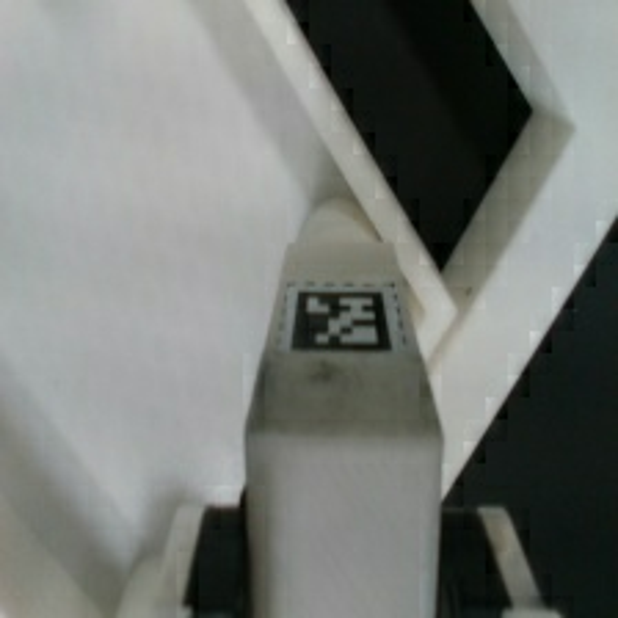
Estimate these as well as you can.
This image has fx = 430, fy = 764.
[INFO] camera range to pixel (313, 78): 12.6 cm
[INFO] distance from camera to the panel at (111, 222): 16.1 cm
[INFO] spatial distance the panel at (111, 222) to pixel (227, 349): 5.0 cm
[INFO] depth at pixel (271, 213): 15.7 cm
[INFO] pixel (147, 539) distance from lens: 18.3 cm
